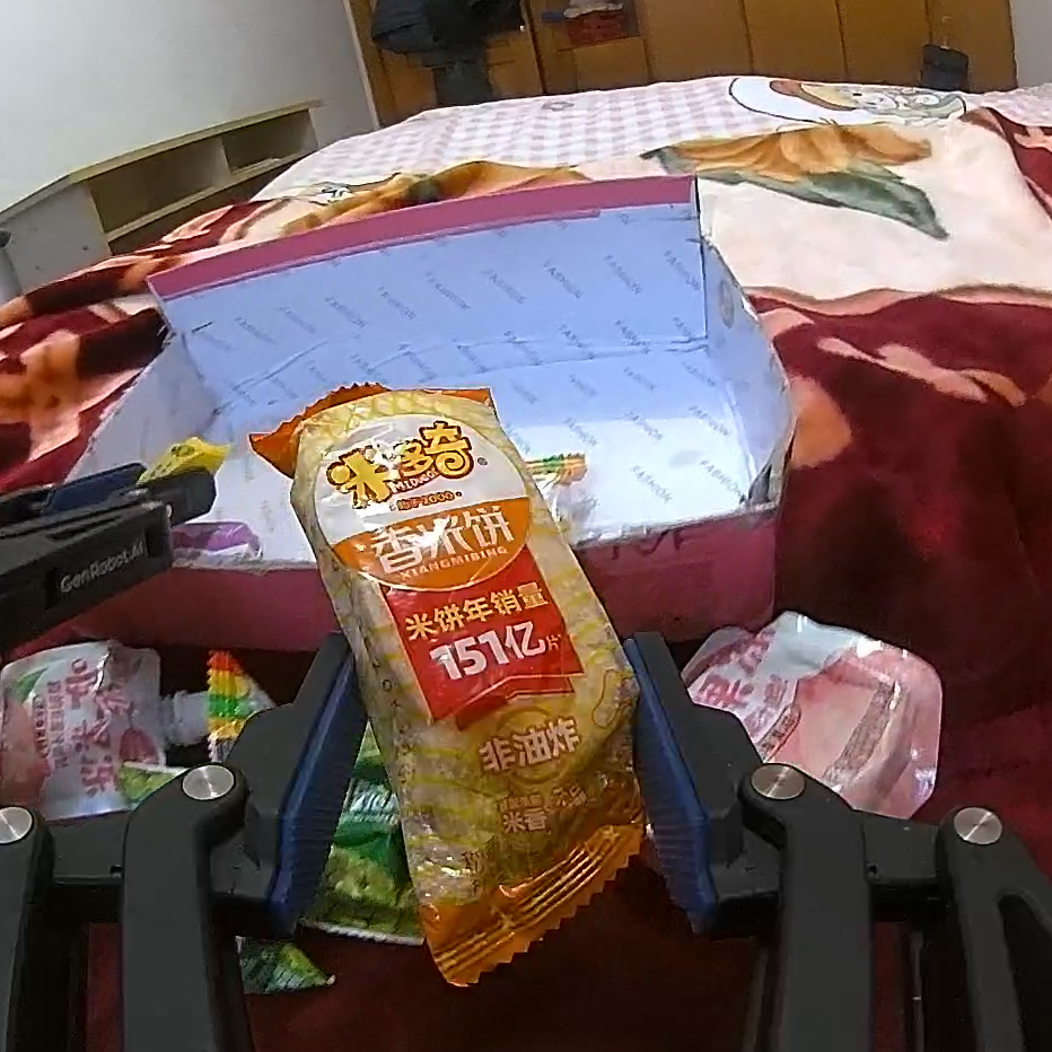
the rice-cracker pack near x=470, y=617 - width (inches):
1.6
the rice-cracker pack near x=470, y=617 z-depth (inches):
4.2
